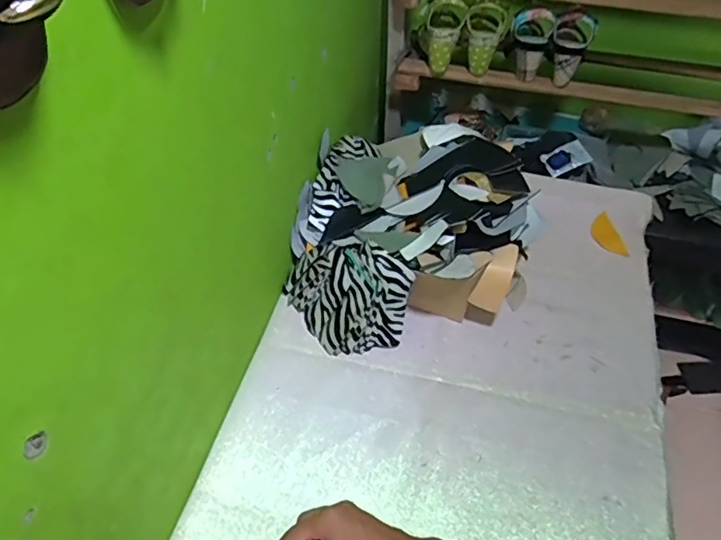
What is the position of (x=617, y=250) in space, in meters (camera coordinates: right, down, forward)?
(0.460, -0.036, 0.995)

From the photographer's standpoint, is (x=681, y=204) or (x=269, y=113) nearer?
(x=269, y=113)

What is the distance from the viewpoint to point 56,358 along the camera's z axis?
1.380ft

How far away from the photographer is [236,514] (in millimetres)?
706

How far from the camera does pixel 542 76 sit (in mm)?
1126

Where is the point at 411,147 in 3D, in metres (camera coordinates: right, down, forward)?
(0.096, -0.230, 1.044)

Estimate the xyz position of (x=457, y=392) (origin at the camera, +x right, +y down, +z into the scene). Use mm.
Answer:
(143, 181, 824)

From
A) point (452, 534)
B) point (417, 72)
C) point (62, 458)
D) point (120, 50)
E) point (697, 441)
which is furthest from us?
point (697, 441)

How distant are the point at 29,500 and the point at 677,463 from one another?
5.066ft

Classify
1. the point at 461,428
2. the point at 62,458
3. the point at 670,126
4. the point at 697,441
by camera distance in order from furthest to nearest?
the point at 697,441
the point at 670,126
the point at 461,428
the point at 62,458

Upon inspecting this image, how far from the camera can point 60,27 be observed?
34.3 centimetres

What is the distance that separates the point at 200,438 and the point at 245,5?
52.4 centimetres

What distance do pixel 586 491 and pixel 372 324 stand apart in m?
0.362

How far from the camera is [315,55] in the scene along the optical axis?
2.823 ft

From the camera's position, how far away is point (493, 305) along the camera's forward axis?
85.5 cm

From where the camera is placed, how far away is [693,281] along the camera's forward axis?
4.699 ft

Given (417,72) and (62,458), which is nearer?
(62,458)

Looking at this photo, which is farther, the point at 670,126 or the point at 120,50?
the point at 670,126

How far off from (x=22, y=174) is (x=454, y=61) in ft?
3.291

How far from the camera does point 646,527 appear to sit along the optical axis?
701 millimetres

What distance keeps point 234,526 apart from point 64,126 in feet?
1.724

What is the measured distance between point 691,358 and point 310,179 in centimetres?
137.0

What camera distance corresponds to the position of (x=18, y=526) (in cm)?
41.8
